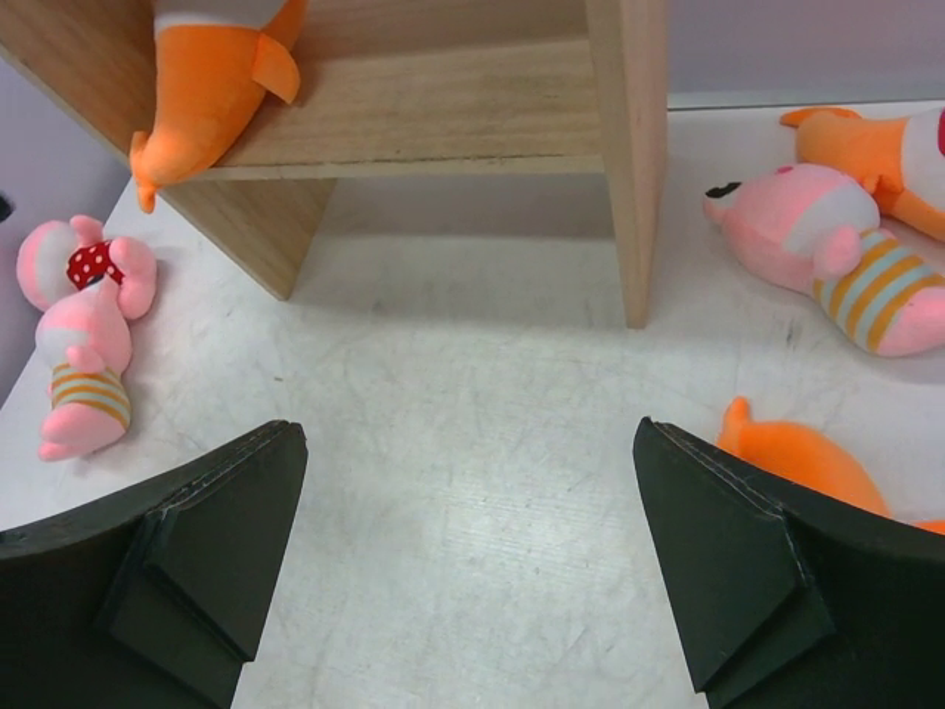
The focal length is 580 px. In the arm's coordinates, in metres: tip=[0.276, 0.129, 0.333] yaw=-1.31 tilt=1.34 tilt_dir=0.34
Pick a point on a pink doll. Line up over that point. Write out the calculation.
Pink doll: at (799, 225)
Where the gripper would land: (606, 564)
Error right in the image: about 0.170 m
Error up in the image: about 0.219 m
Image right, in the arm's axes = (cos(yaw), sin(yaw)) = (cos(-1.31), sin(-1.31)) = (0.258, -0.966)
Image up, in the arm's axes = (-sin(yaw), cos(yaw)) = (0.966, 0.258)
Move = error right * image right + error up * image up = 0.170 * (0.258, -0.966) + 0.219 * (0.966, 0.258) = (0.255, -0.108) m
Goal = tip + move = (0.276, 0.129) + (0.255, -0.108) = (0.531, 0.021) m
Distance to move = sqrt(0.255^2 + (-0.108)^2) = 0.277 m
Lined up before the move (within 0.02 m)? 0.277 >= 0.02, so no
